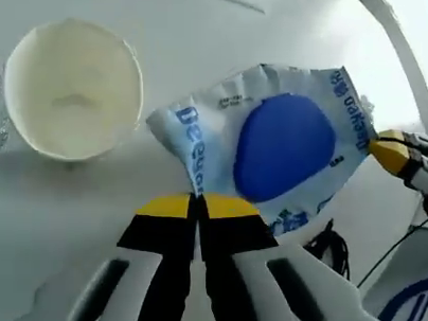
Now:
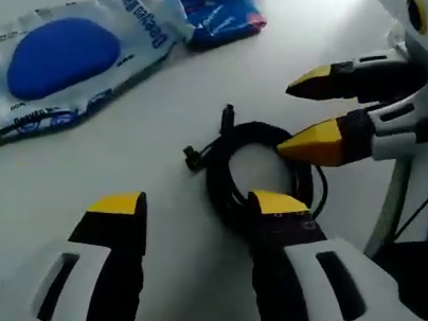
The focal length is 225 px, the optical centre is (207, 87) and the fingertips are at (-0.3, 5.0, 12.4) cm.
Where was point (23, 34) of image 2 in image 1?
[250, 103]
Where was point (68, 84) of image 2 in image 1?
[295, 183]
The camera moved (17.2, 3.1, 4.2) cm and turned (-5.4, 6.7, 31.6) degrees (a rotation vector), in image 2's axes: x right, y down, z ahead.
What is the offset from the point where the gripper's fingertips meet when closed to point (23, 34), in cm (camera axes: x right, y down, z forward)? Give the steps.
In image 1: (250, 103)
Lens distortion: too large to triangulate
Depth ≈ 17.2 cm
Right of the camera ≈ -19.2 cm
Down from the camera ≈ -5.6 cm
From the fingertips = (right, down, depth) − fingertips = (-19.2, -5.6, 17.2) − (-0.3, 5.0, 12.4) = (-18.9, -10.6, 4.8) cm
Would the fingertips close on that exact spot? no
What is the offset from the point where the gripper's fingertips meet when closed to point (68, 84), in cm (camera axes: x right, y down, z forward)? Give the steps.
In image 1: (295, 183)
Lens distortion: too large to triangulate
Depth ≈ 16.9 cm
Right of the camera ≈ -12.1 cm
Down from the camera ≈ -0.3 cm
From the fingertips = (right, down, depth) − fingertips = (-12.1, -0.3, 16.9) − (-0.3, 5.0, 12.4) = (-11.8, -5.3, 4.5) cm
Would the fingertips close on that exact spot? no
